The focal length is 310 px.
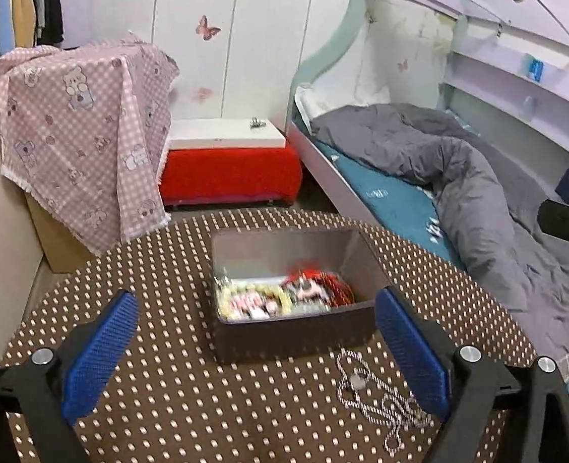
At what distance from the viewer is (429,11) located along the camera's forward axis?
4.743 ft

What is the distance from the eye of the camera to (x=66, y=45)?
0.96 metres

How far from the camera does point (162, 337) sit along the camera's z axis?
0.24 meters

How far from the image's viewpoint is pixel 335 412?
21.5cm

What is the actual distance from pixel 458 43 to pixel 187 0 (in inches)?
68.58

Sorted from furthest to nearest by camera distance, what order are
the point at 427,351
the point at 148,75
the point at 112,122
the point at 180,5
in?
1. the point at 180,5
2. the point at 148,75
3. the point at 112,122
4. the point at 427,351

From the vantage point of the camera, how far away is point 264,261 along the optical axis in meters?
0.29

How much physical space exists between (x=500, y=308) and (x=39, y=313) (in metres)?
0.52

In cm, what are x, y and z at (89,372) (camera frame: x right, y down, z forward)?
(-5.1, 4.0, 6.6)

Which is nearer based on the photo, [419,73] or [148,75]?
[148,75]

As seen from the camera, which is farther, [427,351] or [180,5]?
[180,5]

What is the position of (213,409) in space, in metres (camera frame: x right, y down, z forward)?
(-0.049, 0.134, 0.201)

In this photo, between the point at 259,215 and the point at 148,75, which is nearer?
the point at 259,215

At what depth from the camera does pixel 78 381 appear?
0.195ft

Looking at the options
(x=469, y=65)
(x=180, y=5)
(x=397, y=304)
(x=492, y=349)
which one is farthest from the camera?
(x=469, y=65)

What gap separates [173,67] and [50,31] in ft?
2.02

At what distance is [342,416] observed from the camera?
211 millimetres

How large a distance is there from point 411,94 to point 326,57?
67.5cm

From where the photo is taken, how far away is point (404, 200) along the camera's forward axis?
1076mm

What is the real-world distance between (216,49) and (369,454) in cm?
161.7

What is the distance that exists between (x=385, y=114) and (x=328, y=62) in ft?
1.43

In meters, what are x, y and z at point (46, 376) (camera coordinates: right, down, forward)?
(-0.057, 0.038, 0.053)

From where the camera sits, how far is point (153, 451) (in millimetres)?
163
